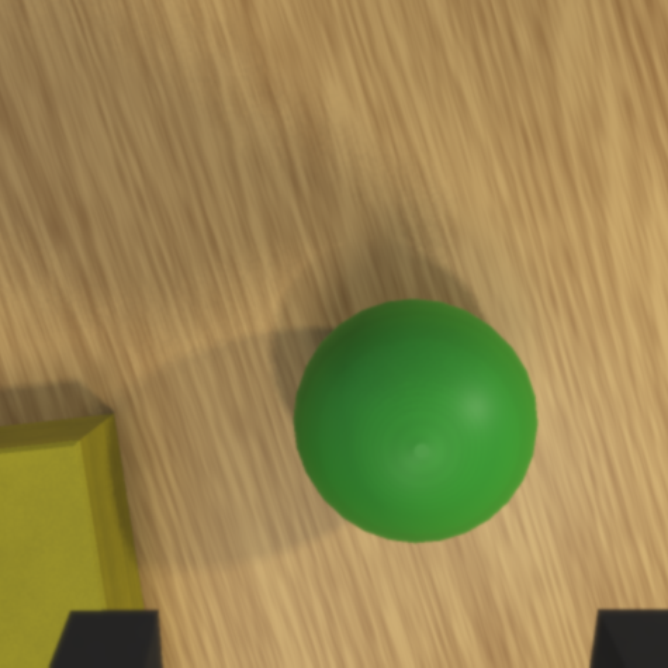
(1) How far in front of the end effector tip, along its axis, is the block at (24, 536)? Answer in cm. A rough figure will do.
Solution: 11 cm.
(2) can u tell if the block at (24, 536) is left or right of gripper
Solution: Left.
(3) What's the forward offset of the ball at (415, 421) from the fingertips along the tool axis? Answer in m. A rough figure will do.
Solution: 0.09 m.
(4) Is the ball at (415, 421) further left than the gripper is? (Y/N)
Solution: N.
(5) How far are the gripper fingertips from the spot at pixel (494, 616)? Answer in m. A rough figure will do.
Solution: 0.17 m.
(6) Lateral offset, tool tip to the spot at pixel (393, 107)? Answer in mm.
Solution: 17 mm right.
